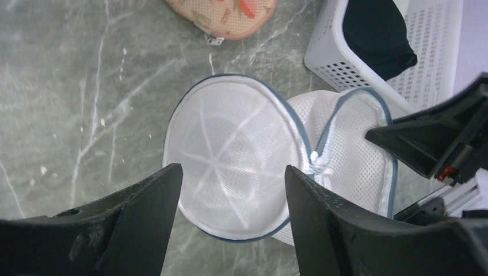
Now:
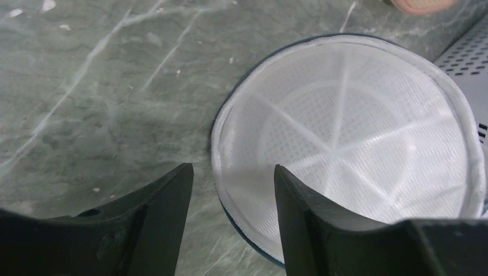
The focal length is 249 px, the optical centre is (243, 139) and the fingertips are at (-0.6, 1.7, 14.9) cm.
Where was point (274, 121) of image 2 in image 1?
[184, 160]
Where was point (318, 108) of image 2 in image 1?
[197, 139]
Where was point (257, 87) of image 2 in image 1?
[172, 140]
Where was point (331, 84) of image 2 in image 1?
[197, 121]
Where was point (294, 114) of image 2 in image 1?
[189, 150]
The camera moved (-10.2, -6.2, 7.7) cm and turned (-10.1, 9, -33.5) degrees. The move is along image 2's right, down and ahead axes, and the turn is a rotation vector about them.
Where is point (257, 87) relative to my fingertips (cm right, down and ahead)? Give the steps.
Same point in image 1: (172, 140)
Lens distortion: small
Without the rotation = (172, 140) rotated by (10.1, -9, 33.5) degrees = (152, 42)
Parallax in x = 152 - 257 = -105 px
Pixels from centre = 152 - 243 = -91 px
Depth = (focal length * move right - pixels from centre * move ahead) / parallax = (249 * (-10.2) - (-91) * 7.7) / (-105) = (-2539.8 - (-700.7)) / (-105) = -1839.1 / (-105) = 17.5 cm
Right of the camera = (x - centre x) * depth / focal length = (257 - 243) * 17.5 / 249 = 1.0 cm
Down from the camera = (y - centre y) * depth / focal length = (87 - 139) * 17.5 / 249 = -3.7 cm
From the fingertips = (right, down, depth) - fingertips = (1.0, -3.7, 17.5) - (-0.6, 1.7, 14.9) = (1.6, -5.4, 2.6) cm
If I closed now, would that point be between the fingertips? no
